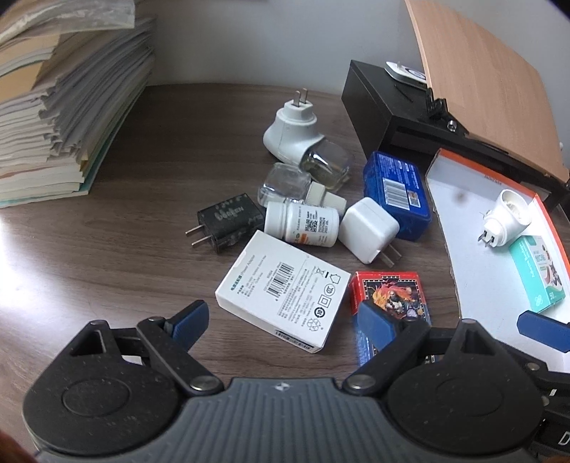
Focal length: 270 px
Query: How far off is the wooden counter seen at (118, 228) from whoever took this picture, in cm? Round it. Number only.
Result: 21
Query: How far off is the blue tin seen at (395, 192) from whoever took this picture, in cm? Round it. Number only.
Result: 23
Query: How far off is the white cube charger seen at (369, 230) from whoever took this picture, in cm? Round it. Number only.
Result: 20
Query: How far off is the white adapter box seen at (281, 296) from whoever took this picture, in cm? Round it. Number only.
Result: 17
Query: How far off is the orange-rimmed tray seen at (463, 278) from whoever took this picture, in cm? Round it. Number only.
Result: 23
Query: How far off is the white plug adapter seen at (506, 217) from whoever took this picture, in cm? Round it. Number only.
Result: 22
Query: Which one is less deep in the scene, the white pill bottle seen at (303, 228) or the white plug-in vaporizer seen at (296, 132)?
Result: white pill bottle
